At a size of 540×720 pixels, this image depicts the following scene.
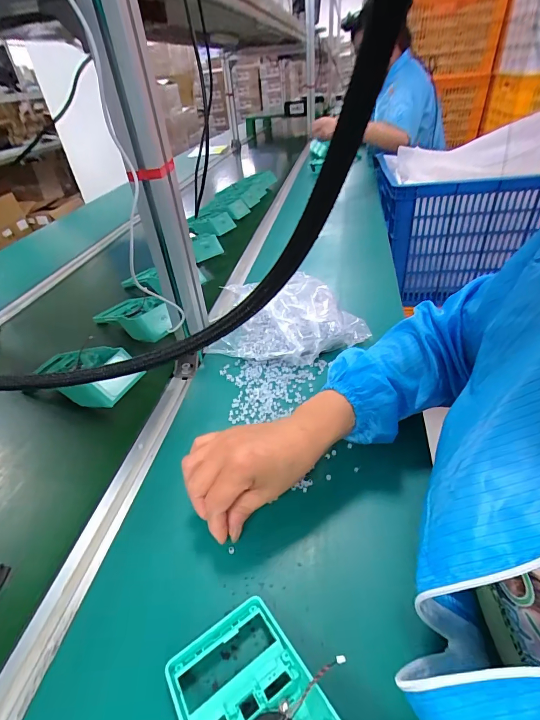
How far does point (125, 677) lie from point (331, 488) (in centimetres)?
22.1

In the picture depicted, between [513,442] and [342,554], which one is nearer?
[513,442]

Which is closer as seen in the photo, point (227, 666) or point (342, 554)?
point (227, 666)

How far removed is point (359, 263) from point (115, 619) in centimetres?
129.3

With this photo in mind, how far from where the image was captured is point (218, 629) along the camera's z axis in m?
0.275

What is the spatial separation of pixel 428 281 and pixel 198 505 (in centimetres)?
112.4

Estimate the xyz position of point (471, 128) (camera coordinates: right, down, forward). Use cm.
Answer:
(122.1, -140.4, 221.0)

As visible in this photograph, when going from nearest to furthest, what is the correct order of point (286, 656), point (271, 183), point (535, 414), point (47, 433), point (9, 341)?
point (535, 414)
point (286, 656)
point (47, 433)
point (9, 341)
point (271, 183)

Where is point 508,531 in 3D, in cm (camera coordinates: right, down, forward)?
(12.8, 9.2, 19.6)

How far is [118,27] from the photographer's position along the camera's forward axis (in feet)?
1.060

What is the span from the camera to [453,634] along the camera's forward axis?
235 millimetres

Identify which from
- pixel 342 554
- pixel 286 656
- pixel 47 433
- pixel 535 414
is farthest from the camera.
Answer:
pixel 47 433

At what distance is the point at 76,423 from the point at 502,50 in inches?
102.08

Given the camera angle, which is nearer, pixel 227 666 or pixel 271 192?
pixel 227 666

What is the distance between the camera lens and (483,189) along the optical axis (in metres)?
0.999

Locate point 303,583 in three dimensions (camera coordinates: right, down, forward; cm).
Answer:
(2.8, 18.7, 30.5)

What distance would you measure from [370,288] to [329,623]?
4.347ft

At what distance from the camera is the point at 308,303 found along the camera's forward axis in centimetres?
55.9

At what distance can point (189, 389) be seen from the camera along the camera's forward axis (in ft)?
1.556

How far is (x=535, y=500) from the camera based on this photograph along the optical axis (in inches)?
7.67

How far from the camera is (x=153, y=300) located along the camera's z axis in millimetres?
652

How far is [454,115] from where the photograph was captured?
2177 mm

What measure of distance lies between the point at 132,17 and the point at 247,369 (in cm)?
38.6
